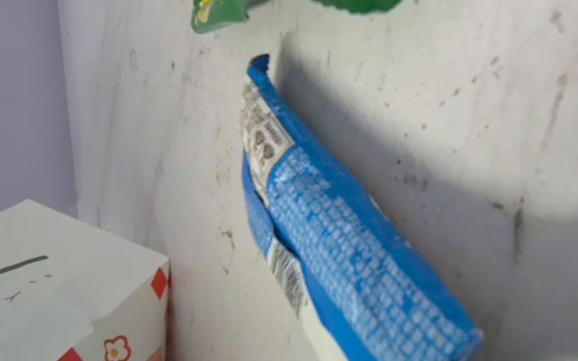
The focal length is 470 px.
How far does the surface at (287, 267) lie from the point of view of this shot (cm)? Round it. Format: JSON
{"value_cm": 13}
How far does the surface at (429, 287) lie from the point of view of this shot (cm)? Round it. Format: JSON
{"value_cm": 9}
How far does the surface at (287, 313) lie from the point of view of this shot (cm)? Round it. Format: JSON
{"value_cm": 18}
